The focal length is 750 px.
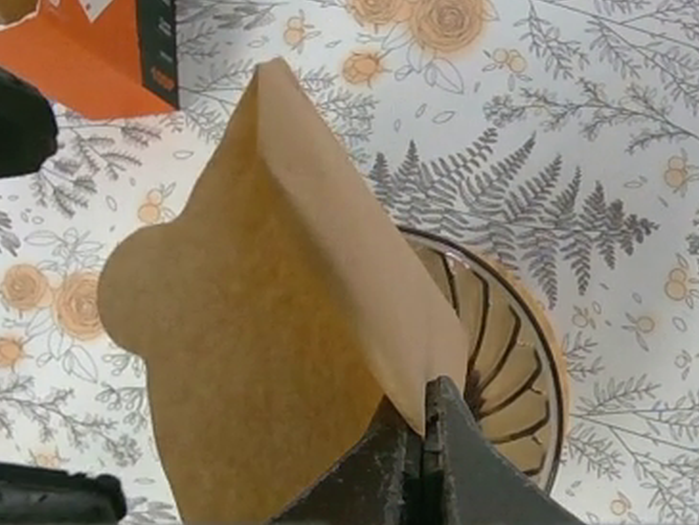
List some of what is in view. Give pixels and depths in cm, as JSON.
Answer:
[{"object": "brown paper coffee filter", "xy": [274, 303], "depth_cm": 11.7}, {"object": "ribbed amber dripper", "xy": [504, 351], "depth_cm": 21.9}]

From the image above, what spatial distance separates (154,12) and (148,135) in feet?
0.222

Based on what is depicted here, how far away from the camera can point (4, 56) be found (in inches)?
14.22

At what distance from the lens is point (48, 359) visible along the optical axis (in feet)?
1.488

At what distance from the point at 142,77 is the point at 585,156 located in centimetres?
23.9

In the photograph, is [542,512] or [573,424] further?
[573,424]

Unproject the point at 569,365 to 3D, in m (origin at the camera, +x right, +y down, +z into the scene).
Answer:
(0.117, 0.054, 0.387)

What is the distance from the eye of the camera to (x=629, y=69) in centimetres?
39.7

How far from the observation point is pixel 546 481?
0.658ft

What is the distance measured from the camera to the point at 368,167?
423 mm

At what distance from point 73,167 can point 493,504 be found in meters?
0.428

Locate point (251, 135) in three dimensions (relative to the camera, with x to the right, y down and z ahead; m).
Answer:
(-0.013, -0.018, 0.109)

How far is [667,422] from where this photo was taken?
37.2 centimetres

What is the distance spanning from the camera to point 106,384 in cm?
44.3

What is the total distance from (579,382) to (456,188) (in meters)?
0.124

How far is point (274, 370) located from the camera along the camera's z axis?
12.0 cm

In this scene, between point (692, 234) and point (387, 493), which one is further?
point (692, 234)

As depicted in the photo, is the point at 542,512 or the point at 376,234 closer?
the point at 542,512
